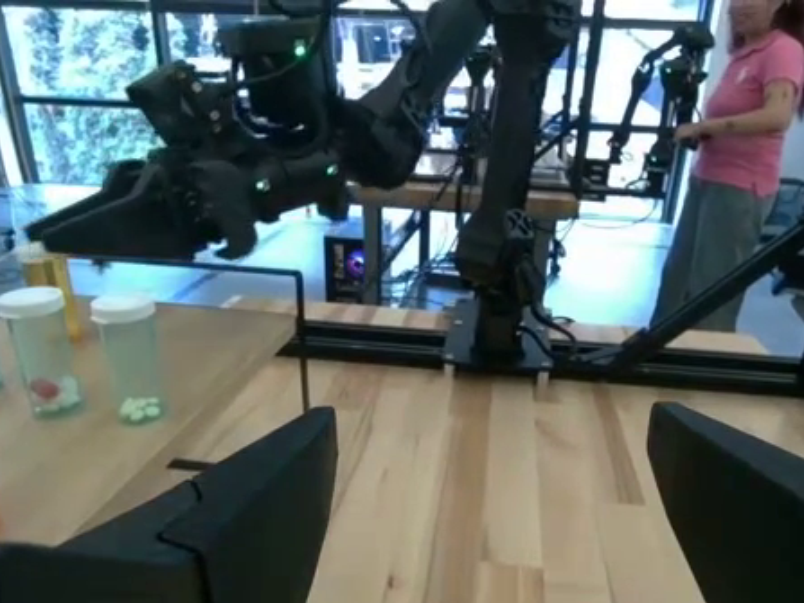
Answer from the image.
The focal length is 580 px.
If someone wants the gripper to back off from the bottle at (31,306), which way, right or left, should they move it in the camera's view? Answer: right
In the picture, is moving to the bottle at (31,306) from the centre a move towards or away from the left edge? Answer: towards
